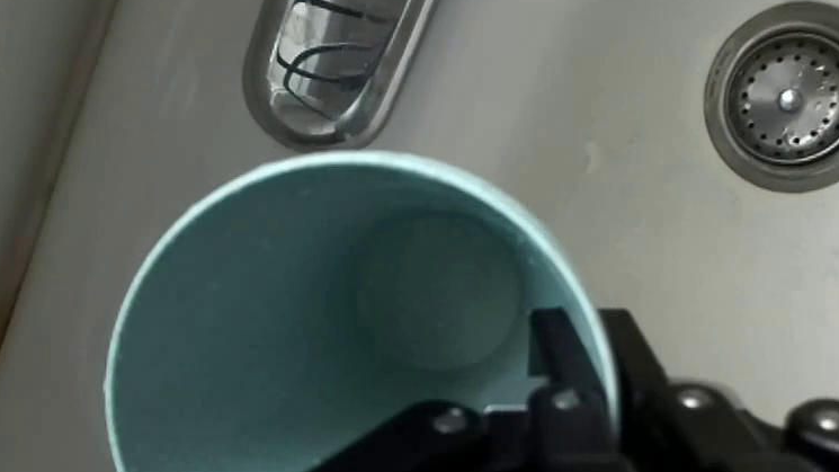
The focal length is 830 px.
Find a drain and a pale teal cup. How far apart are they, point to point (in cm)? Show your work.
Drain: at (802, 76), depth ≈ 51.0 cm
Pale teal cup: at (336, 290), depth ≈ 24.7 cm
Gap across the image ≈ 28.5 cm
Depth gap = 51.0 − 24.7 = 26.3 cm
Distance = √(gap across the image² + depth gap²) = √(28.5² + 26.3²) = 38.8 cm
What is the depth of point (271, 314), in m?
0.207
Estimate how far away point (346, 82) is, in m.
0.306
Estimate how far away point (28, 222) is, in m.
0.324
